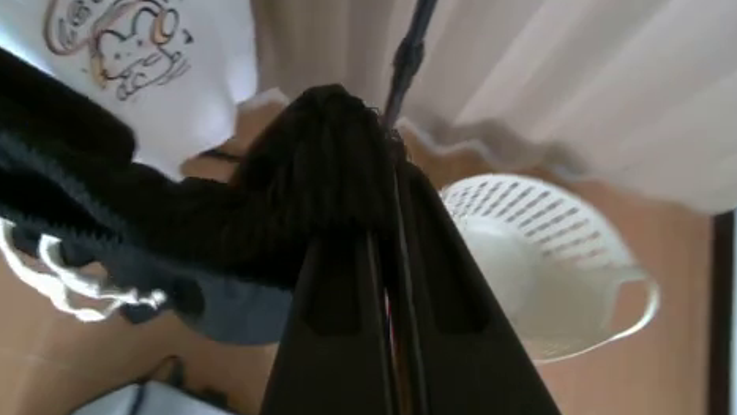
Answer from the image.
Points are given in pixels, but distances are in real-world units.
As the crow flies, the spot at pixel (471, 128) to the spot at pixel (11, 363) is 1247 millimeters.
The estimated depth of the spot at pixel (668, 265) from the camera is 1455 millimeters.
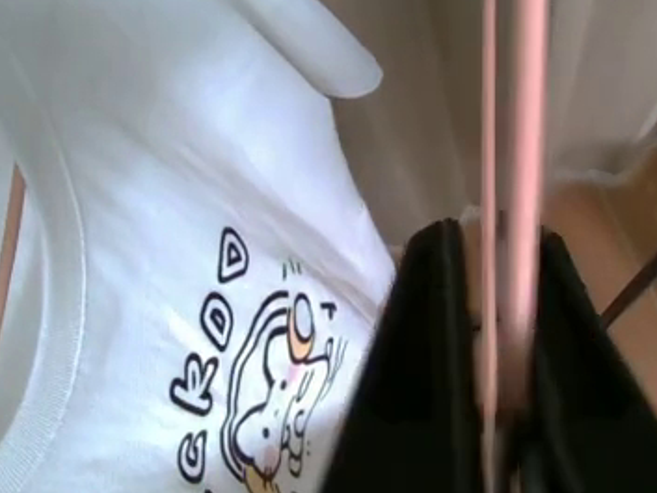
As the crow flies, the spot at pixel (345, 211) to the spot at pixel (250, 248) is 191 millimeters.
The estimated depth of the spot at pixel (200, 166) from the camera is 329 millimeters.
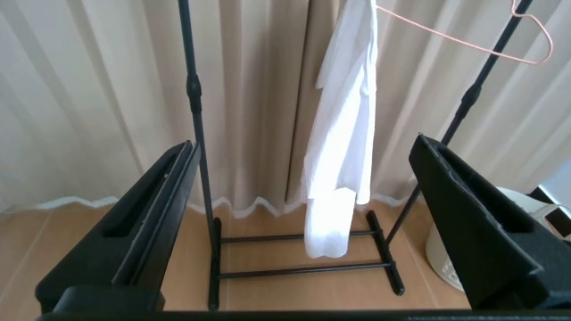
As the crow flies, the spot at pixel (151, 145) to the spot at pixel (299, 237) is 740 millimeters.
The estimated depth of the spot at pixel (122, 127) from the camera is 1048 millimeters.
